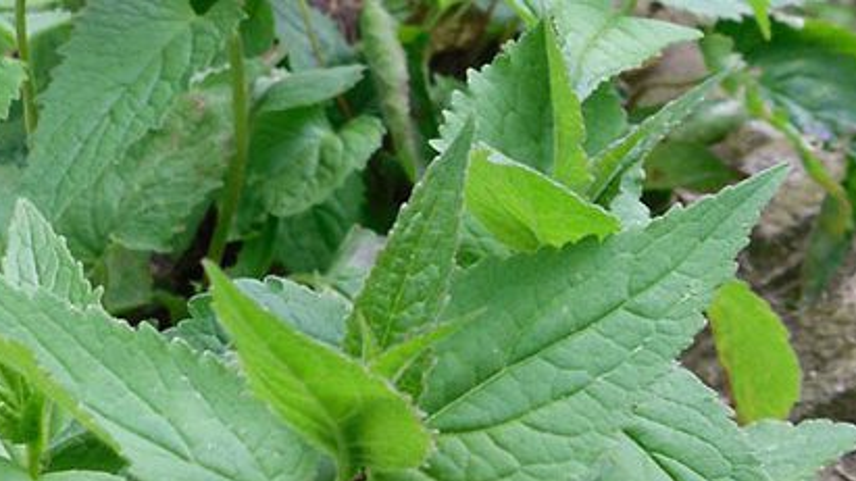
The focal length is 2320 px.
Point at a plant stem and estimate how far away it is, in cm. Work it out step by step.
Pixel: (236, 153)
Endpoints: (221, 263), (240, 36)
Span in the image = √((240 − 221)² + (263 − 36)²) = 228 px
Real span ≈ 7.5 cm
Distance from the camera = focal length × real span / span in the image = 2320 × 7.5 / 228 = 76.3 cm
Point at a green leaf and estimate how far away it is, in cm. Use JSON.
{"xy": [121, 404], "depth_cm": 52.4}
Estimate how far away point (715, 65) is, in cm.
85.4
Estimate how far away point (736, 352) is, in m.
0.78
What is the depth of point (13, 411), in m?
0.56
